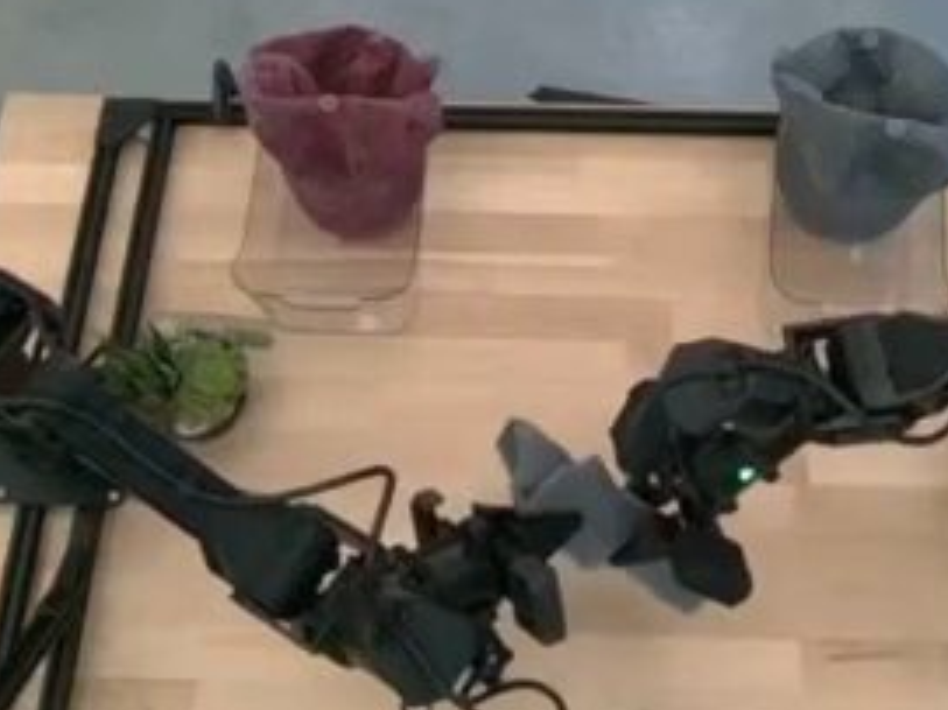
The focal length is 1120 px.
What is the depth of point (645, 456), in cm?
75.8
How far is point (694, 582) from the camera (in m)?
0.751
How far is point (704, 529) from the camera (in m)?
0.770
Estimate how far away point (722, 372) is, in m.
0.713
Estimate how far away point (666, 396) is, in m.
0.870
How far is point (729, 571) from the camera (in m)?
0.756
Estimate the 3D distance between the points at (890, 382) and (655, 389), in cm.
20.6
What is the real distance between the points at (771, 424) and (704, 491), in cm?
8.9
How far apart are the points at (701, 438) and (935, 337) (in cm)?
17.5
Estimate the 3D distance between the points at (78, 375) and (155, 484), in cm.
8.2
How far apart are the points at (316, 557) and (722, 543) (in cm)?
27.6
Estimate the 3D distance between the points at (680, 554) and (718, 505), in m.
0.064
